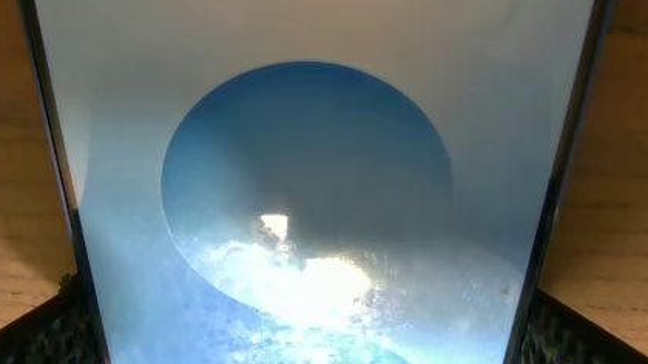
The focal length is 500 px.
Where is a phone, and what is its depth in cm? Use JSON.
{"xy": [313, 23], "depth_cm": 6.3}
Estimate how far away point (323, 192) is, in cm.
7.3
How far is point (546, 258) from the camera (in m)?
0.089
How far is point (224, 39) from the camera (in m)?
0.064
